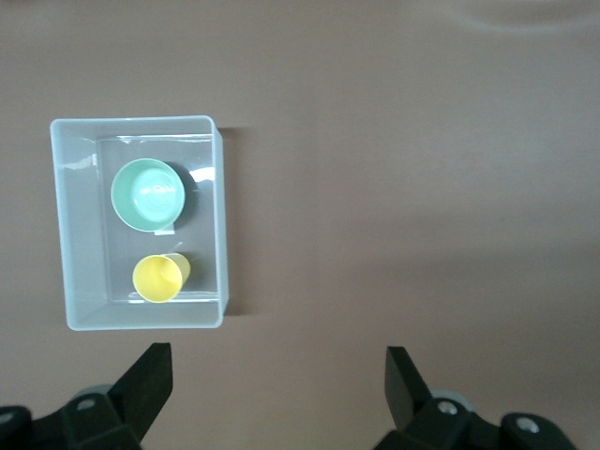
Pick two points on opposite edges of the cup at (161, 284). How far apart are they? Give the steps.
Real size ≈ 7.7 cm
Edges: (161, 254), (161, 302)
Size in the image = 302 − 254 = 48 px
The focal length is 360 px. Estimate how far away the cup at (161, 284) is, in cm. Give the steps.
Depth = focal length × real size ÷ size in the image = 360 × 7.7 ÷ 48 = 57.8 cm
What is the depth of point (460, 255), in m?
0.654
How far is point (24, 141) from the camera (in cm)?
62.5
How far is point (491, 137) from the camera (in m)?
0.635
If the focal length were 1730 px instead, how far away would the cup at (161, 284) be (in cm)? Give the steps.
Depth = focal length × real size ÷ size in the image = 1730 × 7.7 ÷ 48 = 277.5 cm
